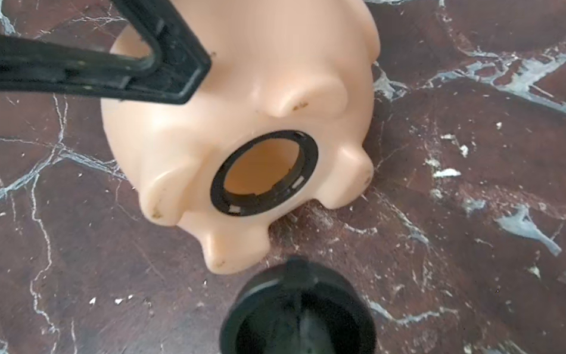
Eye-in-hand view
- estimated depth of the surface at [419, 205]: 0.197 m
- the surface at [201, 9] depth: 0.135 m
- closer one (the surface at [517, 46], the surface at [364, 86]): the surface at [364, 86]
